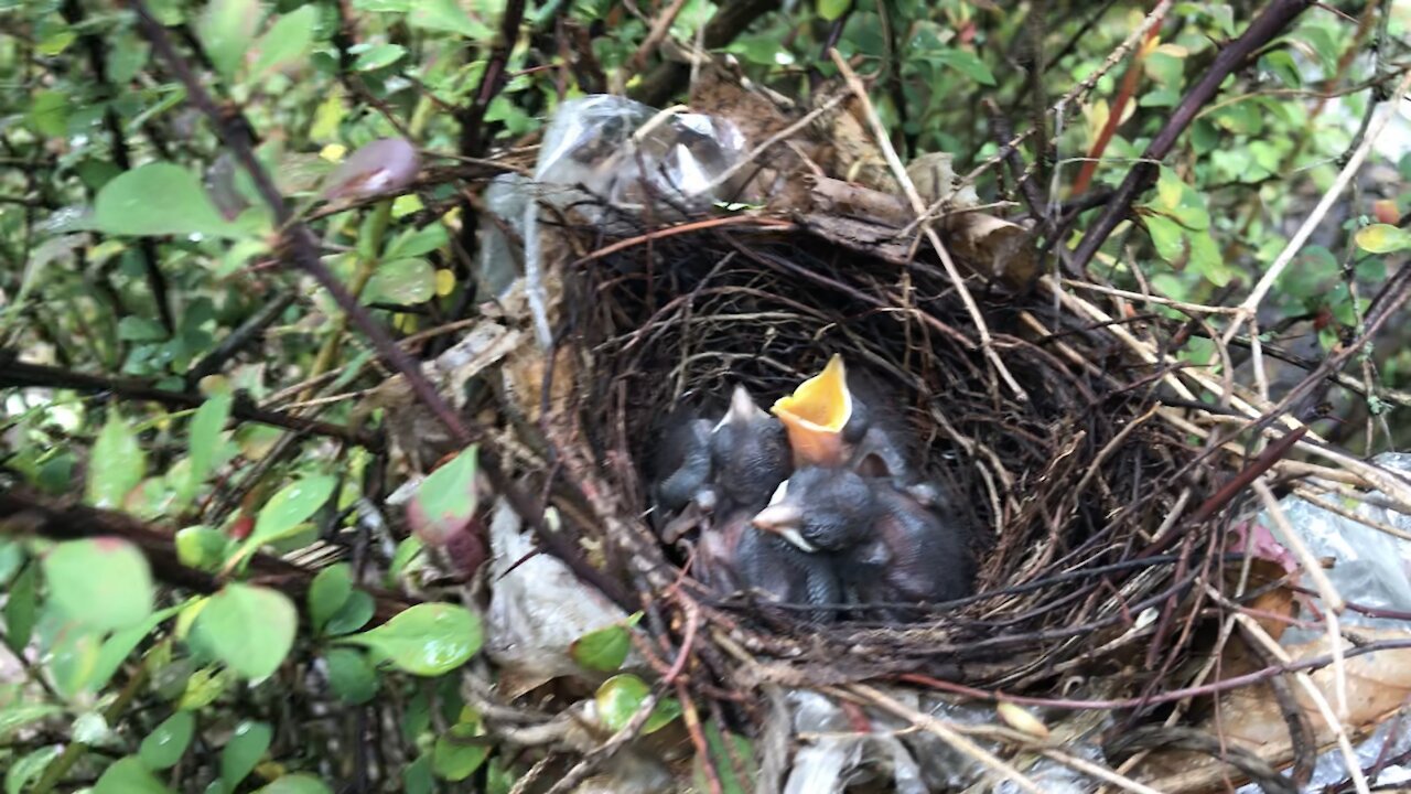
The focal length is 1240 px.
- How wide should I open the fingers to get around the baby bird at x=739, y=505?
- 0.8 in.
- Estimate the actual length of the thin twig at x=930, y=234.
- 2.8 in.
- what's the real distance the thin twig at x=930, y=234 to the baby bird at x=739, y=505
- 2.7 in.
